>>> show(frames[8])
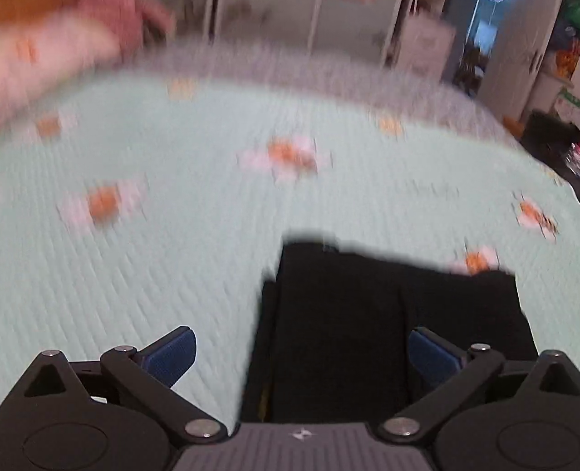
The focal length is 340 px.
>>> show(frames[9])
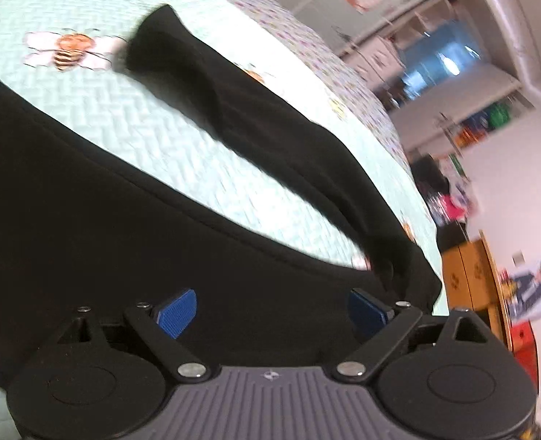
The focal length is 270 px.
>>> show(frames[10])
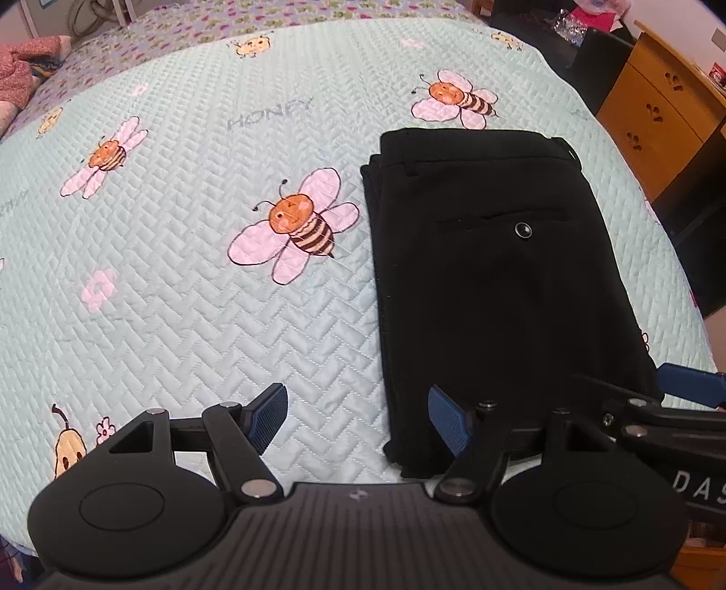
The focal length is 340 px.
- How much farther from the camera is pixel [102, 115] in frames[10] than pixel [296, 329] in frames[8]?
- 19.1 cm
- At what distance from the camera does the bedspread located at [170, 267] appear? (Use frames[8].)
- 36.9 cm
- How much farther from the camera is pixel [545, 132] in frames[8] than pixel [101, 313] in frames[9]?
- 121.0 cm
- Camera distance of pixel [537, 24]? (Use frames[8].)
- 171.0 cm
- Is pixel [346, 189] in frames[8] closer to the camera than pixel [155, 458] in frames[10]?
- no
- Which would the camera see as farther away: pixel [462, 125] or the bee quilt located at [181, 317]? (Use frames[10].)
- pixel [462, 125]
